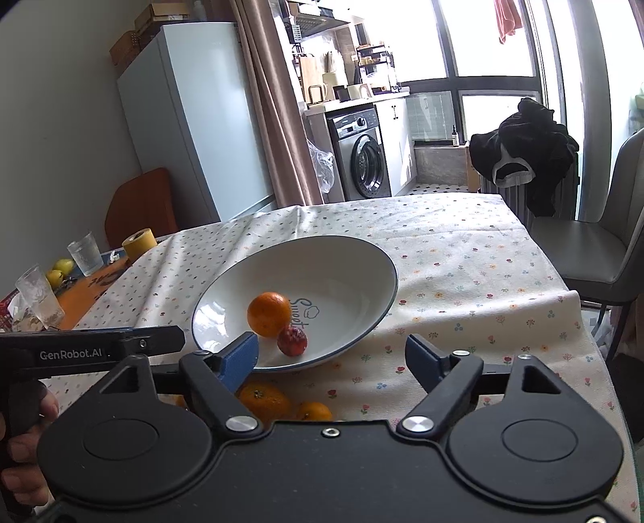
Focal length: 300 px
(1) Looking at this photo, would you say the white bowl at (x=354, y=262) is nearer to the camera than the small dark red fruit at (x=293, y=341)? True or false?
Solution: false
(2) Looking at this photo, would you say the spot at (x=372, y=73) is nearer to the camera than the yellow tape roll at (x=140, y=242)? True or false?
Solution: false
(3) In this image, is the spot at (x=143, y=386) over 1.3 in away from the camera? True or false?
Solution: true
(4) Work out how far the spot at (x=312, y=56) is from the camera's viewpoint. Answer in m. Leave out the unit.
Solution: 1.49
